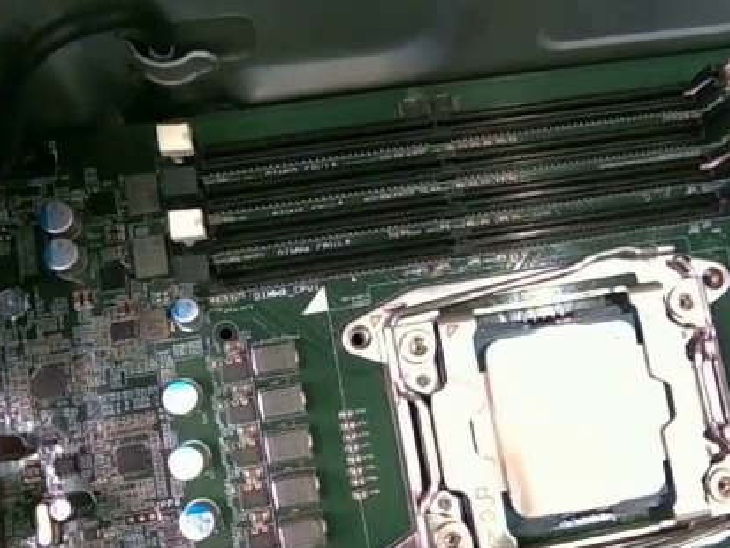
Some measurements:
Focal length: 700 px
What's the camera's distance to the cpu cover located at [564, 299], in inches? Maybe 6.9in.
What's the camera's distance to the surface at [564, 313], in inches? Maybe 6.9in.
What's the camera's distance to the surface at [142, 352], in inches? Maybe 6.6in.
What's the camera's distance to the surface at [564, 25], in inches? Maybe 7.0in.
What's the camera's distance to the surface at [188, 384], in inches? Maybe 6.3in.
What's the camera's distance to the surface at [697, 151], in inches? Maybe 7.4in.
